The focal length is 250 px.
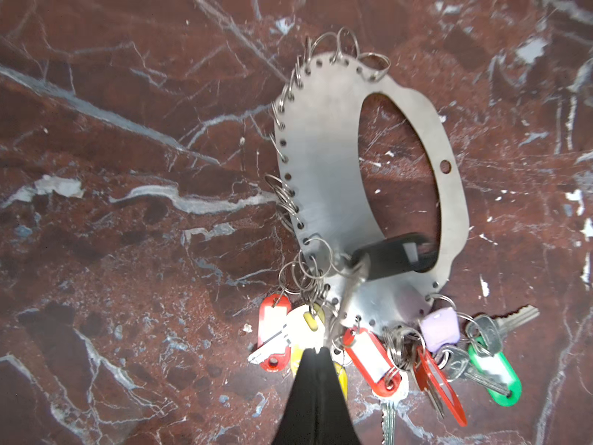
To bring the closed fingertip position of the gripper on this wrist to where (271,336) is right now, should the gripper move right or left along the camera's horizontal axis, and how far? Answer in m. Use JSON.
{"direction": "left", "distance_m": 0.023}

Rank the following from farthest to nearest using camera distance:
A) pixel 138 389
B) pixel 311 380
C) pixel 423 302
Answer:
pixel 138 389
pixel 423 302
pixel 311 380

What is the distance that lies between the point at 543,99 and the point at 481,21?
67 millimetres

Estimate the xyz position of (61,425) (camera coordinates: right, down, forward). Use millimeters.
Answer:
(-158, 129, 183)

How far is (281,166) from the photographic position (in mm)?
165

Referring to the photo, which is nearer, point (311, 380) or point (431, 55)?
point (311, 380)

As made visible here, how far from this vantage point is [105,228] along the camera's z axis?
18.1 centimetres

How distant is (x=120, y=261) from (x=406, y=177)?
0.667 feet

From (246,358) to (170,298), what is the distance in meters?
0.064

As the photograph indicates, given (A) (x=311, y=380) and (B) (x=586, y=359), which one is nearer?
(A) (x=311, y=380)

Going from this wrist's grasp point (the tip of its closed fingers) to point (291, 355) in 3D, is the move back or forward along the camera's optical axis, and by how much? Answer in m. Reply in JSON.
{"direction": "forward", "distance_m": 0.076}

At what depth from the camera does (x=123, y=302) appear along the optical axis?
18.0 centimetres

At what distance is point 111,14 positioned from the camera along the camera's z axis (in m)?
0.180

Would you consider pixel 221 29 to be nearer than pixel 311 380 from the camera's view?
No

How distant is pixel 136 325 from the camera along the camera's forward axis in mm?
179

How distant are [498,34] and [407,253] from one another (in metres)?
0.163

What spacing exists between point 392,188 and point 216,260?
130 millimetres

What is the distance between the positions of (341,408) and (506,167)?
185 millimetres

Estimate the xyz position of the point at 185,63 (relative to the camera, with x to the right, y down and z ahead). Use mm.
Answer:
(-75, -102, 177)

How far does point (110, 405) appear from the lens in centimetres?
18.1

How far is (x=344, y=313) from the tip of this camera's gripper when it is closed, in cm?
6.5

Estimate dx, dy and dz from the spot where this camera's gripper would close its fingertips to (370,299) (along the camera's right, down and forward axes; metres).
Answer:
(0.041, -0.005, 0.062)

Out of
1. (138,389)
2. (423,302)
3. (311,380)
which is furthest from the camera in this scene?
(138,389)

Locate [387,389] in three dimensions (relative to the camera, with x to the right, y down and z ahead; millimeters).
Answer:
(60, 102, 158)

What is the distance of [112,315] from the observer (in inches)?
7.11

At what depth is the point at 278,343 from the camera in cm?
17.0

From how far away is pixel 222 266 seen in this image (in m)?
0.175
